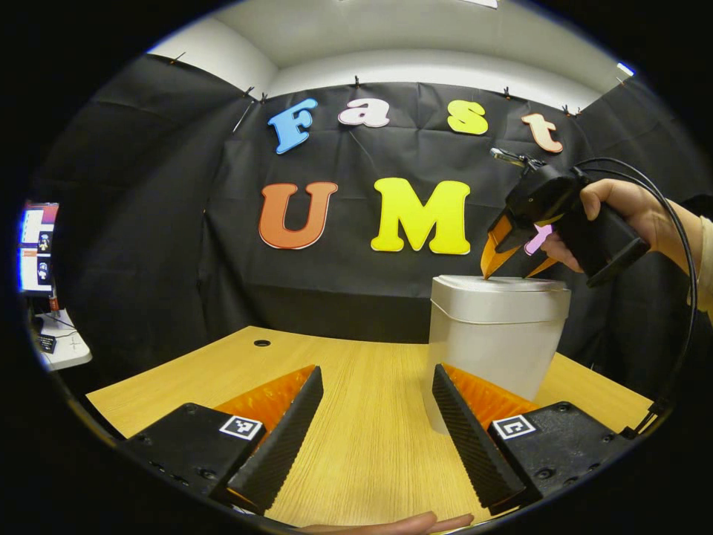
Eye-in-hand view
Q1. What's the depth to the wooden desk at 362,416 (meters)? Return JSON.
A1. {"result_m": 0.342}

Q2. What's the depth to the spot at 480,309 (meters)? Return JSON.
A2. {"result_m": 0.241}

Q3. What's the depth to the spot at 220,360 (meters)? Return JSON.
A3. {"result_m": 0.479}

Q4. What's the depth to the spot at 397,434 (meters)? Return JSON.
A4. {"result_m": 0.288}

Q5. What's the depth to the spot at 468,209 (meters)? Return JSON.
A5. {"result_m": 0.792}

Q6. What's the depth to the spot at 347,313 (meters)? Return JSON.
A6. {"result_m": 0.800}

